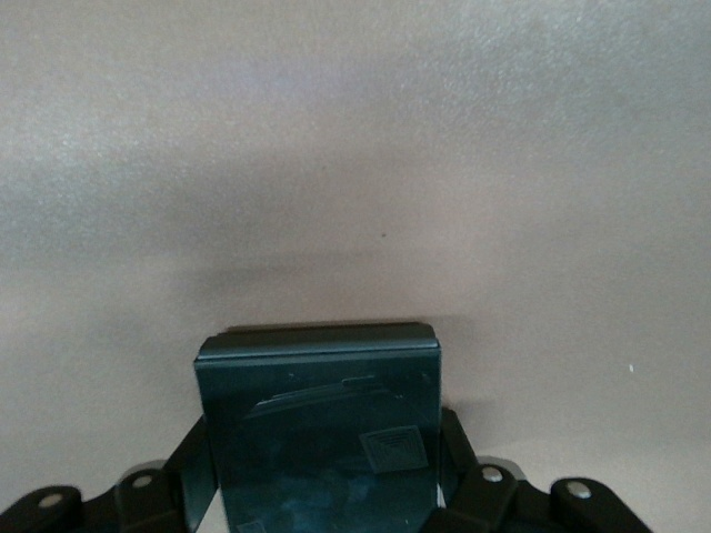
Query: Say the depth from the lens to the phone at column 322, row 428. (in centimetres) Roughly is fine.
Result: 13
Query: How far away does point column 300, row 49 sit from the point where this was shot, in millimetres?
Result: 112
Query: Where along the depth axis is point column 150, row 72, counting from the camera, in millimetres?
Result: 113
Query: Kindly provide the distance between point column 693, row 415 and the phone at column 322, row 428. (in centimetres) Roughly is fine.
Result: 13
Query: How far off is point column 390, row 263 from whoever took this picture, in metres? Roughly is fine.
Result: 0.13
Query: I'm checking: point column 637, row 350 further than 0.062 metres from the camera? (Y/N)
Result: Y
